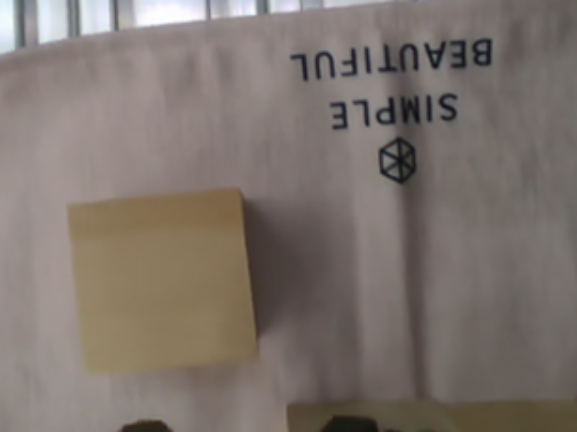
<question>Please tell me the depth of point x=109, y=269 as seen from the camera. Reply in plain English.</question>
<answer>Maybe 11.4 in.</answer>
<question>Give the depth of point x=574, y=134 relative to the camera. Reply in plain English.</question>
<answer>It's 13.8 in away.</answer>
<question>between point x=111, y=286 and point x=555, y=241 which is further from camera
Reply in plain English.</question>
<answer>Point x=555, y=241 lies farther out.</answer>
